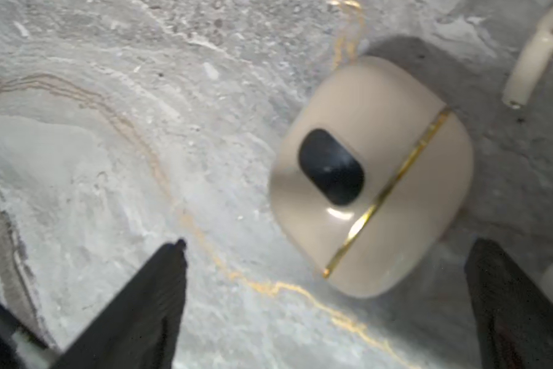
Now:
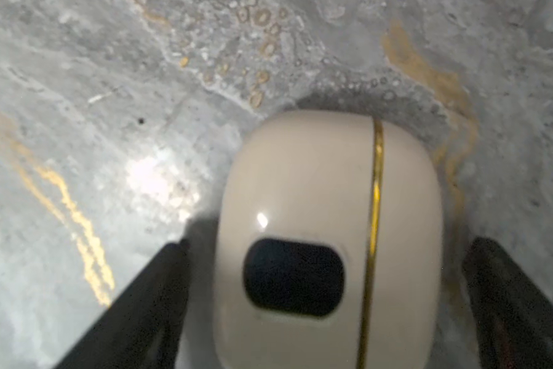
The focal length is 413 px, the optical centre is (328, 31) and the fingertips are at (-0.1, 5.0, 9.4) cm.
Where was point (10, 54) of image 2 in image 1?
[94, 56]
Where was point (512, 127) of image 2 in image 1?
[389, 2]
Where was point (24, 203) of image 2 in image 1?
[118, 141]
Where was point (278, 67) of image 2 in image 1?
[226, 14]
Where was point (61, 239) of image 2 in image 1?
[138, 159]
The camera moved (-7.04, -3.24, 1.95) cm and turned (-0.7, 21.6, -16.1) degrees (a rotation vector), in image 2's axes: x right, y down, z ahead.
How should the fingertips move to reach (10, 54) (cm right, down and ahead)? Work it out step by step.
Match in image 1: (94, 56)
Lens distortion: small
With the camera's turn undone = (94, 56) rotated by (0.7, -21.6, 16.1) degrees = (-178, -59)
Disparity in x = -178 - 10 = -188 px
Pixels from centre = -178 - 328 = -506 px
Depth = (focal length × move right - pixels from centre × move ahead) / disparity = (413 × (-7.04) - (-506) × 1.95) / (-188) = (-2907.52 - (-986.7)) / (-188) = -1920.82 / (-188) = 10.2 cm
Right of the camera = (x - centre x) × depth / focal length = (10 - 328) × 10.2 / 413 = -7.9 cm
Down from the camera = (y - centre y) × depth / focal length = (54 - 31) × 10.2 / 413 = 0.6 cm
From the fingertips = (right, down, depth) - fingertips = (-7.9, 0.6, 10.2) - (-0.1, 5.0, 9.4) = (-7.8, -4.4, 0.8) cm
Would the fingertips close on that exact spot? no
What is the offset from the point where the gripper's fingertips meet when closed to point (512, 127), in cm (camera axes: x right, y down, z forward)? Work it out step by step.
Match in image 1: (389, 2)
Lens distortion: small
With the camera's turn undone = (389, 2) rotated by (0.7, -21.6, 16.1) degrees = (240, -7)
Disparity in x = 240 - 512 = -272 px
Pixels from centre = 240 - 328 = -88 px
Depth = (focal length × move right - pixels from centre × move ahead) / disparity = (413 × (-7.04) - (-88) × 1.95) / (-272) = (-2907.52 - (-171.6)) / (-272) = -2735.92 / (-272) = 10.1 cm
Right of the camera = (x - centre x) × depth / focal length = (512 - 328) × 10.1 / 413 = 4.5 cm
Down from the camera = (y - centre y) × depth / focal length = (127 - 31) × 10.1 / 413 = 2.3 cm
From the fingertips = (right, down, depth) - fingertips = (4.5, 2.3, 10.1) - (-0.1, 5.0, 9.4) = (4.6, -2.7, 0.7) cm
Would the fingertips close on that exact spot? no
